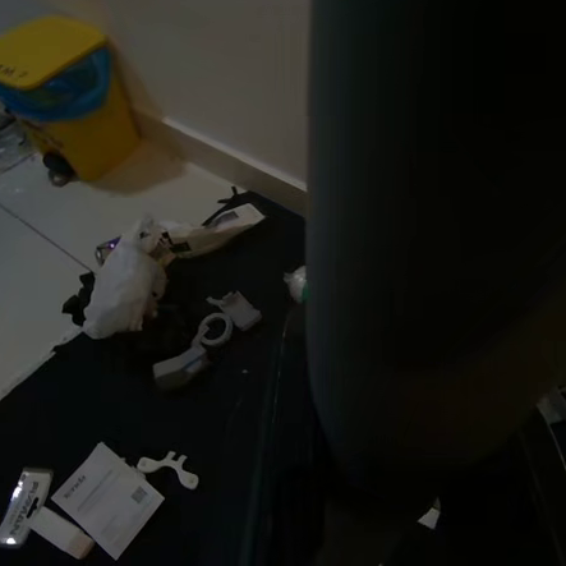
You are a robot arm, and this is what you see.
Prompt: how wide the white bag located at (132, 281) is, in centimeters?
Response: 9.0 cm

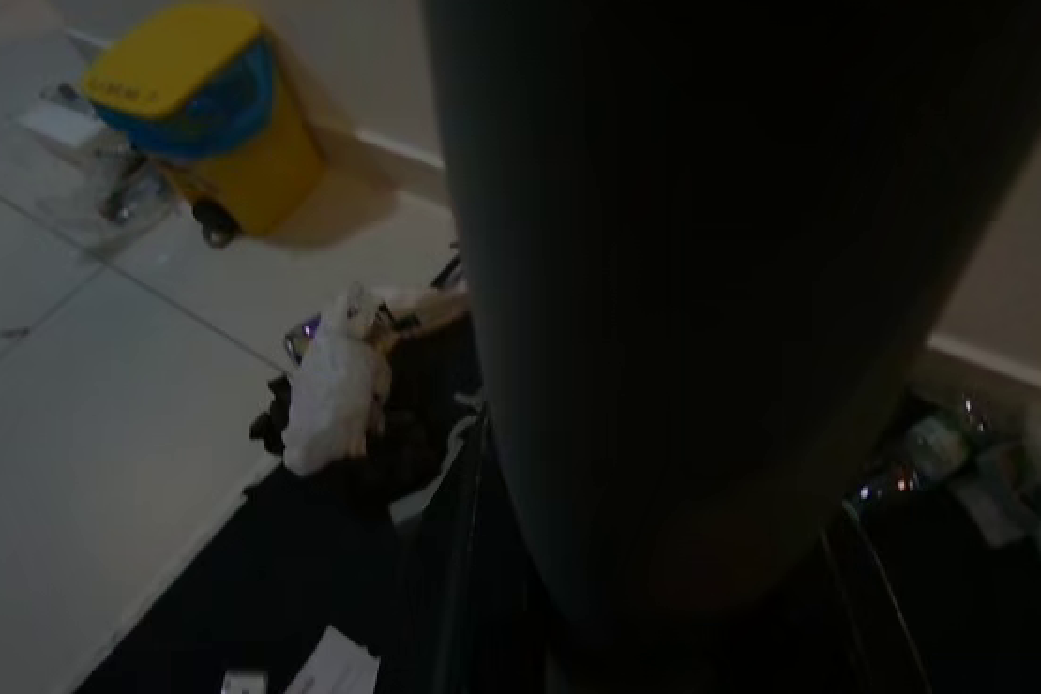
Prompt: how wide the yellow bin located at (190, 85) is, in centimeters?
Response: 16.9 cm

